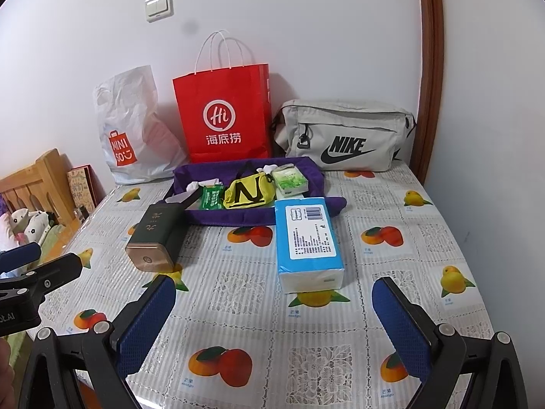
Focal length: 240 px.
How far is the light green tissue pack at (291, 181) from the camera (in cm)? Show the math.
Actual size ≈ 6.4 cm
Edges: (274, 185), (306, 178)
Size in pixels = √((306 − 274)² + (185 − 178)²) = 33 px
Distance = focal length × actual size / size in pixels = 240 × 6.4 / 33 = 46.5 cm
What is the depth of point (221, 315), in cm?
30.5
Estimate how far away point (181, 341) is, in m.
0.273
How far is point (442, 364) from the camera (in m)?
0.048
